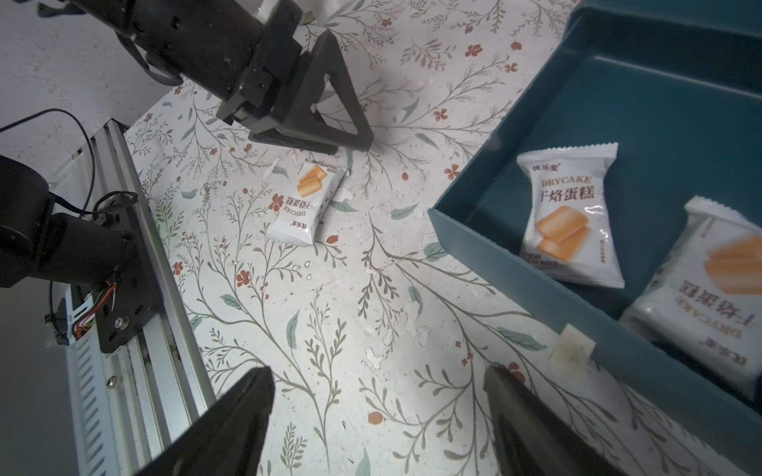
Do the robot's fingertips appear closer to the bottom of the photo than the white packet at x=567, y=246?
yes
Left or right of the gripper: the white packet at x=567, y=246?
right
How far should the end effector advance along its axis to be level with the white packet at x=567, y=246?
0.083 meters
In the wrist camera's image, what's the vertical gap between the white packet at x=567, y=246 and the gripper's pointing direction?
up by 0.007 meters
